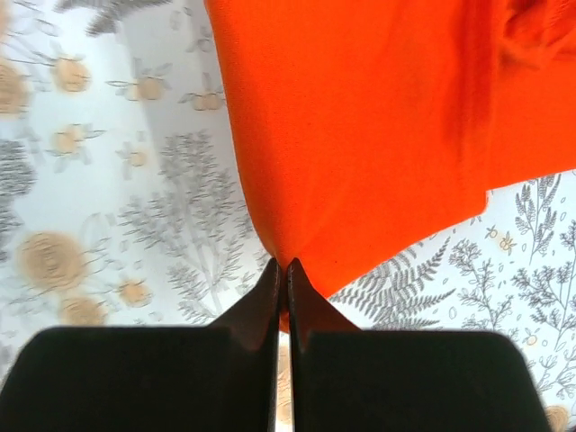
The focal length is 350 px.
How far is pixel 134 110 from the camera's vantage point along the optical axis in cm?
21.0

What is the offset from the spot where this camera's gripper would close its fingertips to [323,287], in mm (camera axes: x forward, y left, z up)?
(100, -26, -28)

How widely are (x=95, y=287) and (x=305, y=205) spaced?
0.491 ft

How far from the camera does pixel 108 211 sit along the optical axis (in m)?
0.22

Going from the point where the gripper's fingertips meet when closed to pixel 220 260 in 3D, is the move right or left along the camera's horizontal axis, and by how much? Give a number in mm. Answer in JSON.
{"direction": "left", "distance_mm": 44}

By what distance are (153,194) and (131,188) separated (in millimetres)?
13

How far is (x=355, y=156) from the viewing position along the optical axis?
22.2 centimetres

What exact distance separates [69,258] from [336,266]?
17.5cm

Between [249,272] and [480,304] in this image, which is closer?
[249,272]

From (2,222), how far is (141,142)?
0.10 metres

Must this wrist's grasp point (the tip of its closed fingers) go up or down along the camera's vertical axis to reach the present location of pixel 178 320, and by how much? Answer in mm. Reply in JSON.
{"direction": "down", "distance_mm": 52}

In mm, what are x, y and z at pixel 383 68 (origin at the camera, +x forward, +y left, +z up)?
(208, -57, 90)

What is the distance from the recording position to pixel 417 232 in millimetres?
250

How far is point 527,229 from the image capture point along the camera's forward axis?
26.6 cm

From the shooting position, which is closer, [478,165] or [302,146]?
[302,146]

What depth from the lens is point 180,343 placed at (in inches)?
1.30

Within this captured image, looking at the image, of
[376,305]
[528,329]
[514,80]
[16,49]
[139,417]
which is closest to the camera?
[139,417]

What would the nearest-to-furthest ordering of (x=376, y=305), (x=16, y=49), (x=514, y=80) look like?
(x=16, y=49)
(x=514, y=80)
(x=376, y=305)

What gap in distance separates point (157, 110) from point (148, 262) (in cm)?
9.8

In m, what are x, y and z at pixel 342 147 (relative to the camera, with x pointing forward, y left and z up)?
(0.218, -0.033, 0.045)

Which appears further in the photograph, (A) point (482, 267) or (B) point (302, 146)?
(A) point (482, 267)

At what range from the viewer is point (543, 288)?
0.28m

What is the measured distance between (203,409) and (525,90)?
0.882 ft

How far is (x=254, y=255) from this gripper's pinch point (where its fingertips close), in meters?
0.10

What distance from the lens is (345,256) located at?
0.793 ft

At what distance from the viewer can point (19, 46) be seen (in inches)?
7.62

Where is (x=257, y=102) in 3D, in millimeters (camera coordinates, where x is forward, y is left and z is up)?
(198, 17, 66)
